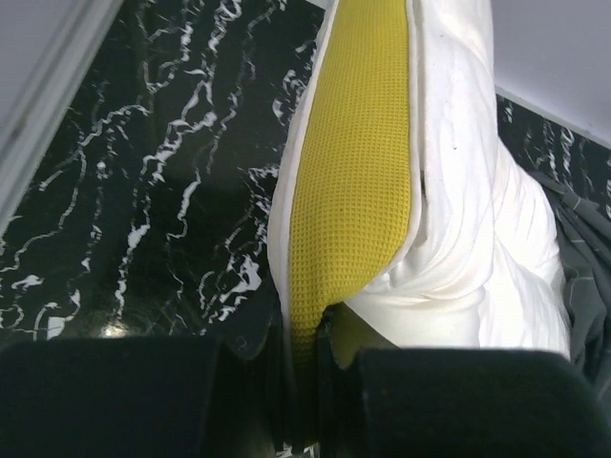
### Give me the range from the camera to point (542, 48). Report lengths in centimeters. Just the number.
56.2

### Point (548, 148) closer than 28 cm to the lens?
no

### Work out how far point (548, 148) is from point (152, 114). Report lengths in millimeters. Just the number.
629

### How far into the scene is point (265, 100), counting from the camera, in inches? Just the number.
18.6

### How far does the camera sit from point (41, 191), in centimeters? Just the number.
36.5

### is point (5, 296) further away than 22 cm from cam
yes

